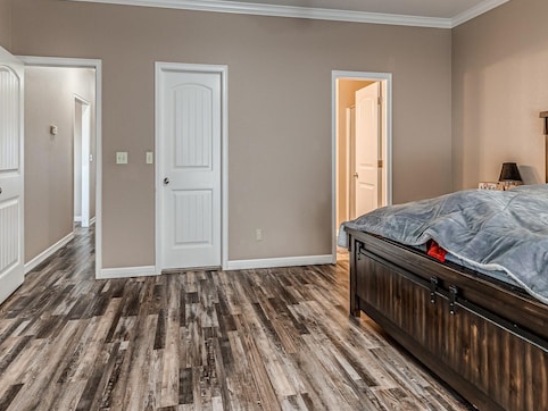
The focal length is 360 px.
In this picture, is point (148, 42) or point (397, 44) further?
point (397, 44)

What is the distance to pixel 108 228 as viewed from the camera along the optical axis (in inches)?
132

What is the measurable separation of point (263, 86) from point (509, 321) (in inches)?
118

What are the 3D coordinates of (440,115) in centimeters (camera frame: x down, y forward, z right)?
(-106, 435, 192)

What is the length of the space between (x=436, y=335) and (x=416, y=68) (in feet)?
10.9

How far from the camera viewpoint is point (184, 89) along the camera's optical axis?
355 centimetres

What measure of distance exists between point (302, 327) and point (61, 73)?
437 cm

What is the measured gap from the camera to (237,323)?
2529 millimetres

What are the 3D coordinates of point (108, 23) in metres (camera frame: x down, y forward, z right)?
(-1.75, 3.23, -1.59)

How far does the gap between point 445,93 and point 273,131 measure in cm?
213

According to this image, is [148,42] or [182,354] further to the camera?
[148,42]

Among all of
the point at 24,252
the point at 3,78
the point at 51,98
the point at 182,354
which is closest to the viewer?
the point at 182,354

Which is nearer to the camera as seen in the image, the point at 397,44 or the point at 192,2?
the point at 192,2

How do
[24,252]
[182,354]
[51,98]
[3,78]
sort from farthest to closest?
[51,98], [24,252], [3,78], [182,354]

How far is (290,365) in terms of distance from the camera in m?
2.03

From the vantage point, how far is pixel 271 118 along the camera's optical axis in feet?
12.4

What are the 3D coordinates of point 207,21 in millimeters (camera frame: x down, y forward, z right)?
(-1871, 3500, -678)

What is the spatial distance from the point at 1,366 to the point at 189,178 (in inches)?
86.8

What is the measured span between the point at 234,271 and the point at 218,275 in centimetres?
19

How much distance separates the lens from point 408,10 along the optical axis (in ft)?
12.8

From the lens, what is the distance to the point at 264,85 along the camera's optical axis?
12.2ft

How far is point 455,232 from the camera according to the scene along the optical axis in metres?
1.72

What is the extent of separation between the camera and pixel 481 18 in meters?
3.91
